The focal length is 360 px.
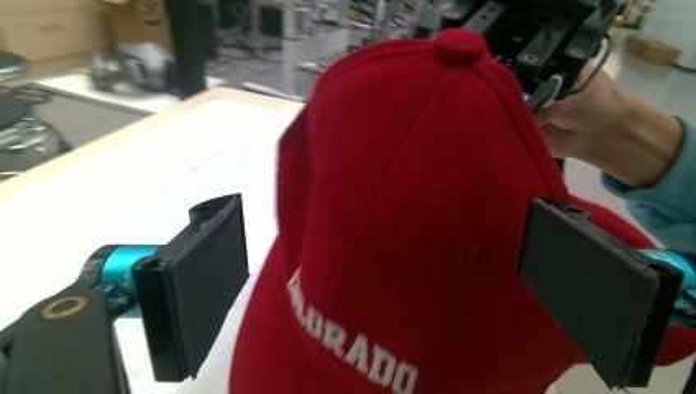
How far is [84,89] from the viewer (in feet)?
7.200

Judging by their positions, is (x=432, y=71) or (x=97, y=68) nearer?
(x=432, y=71)

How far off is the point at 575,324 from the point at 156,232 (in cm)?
34.9

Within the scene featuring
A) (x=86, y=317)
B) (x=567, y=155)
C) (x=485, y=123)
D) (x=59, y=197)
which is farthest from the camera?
(x=59, y=197)

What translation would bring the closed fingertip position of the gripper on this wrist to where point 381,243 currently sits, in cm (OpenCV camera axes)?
(0.2, 0.9, 0.9)

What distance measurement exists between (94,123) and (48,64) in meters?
0.854

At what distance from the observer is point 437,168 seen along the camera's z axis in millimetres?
119

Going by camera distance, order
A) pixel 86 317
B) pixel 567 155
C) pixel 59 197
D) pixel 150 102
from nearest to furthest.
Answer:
pixel 86 317 → pixel 567 155 → pixel 59 197 → pixel 150 102

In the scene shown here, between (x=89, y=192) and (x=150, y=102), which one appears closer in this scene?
(x=89, y=192)

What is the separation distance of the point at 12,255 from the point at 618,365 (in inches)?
15.95

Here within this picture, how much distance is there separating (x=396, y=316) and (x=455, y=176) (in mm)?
53

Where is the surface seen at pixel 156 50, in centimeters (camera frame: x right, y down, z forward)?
(-118.9, -91.3, 219.7)

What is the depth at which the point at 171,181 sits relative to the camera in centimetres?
41.1

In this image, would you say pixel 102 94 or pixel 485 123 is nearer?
pixel 485 123

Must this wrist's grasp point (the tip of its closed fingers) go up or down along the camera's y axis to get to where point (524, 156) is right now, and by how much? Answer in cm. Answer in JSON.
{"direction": "up", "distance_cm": 2.1}

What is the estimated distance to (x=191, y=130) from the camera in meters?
0.524

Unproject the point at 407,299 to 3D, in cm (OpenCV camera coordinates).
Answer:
(2.1, 3.6, 12.6)

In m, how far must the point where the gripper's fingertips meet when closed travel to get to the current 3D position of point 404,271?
0.023

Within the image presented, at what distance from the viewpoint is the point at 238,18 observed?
129.55 inches

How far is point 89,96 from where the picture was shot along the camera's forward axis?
2.123 m

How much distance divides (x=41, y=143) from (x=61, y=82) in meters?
1.043

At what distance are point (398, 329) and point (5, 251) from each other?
0.351 metres

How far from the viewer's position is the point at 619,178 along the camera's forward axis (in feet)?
0.896

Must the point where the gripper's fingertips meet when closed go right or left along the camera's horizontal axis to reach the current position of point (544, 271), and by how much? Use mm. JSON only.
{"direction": "right", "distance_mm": 40}

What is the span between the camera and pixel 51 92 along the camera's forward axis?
7.074ft

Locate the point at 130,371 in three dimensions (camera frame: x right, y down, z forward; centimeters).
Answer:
(-14.2, 11.4, 23.0)

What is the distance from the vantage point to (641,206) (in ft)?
0.937
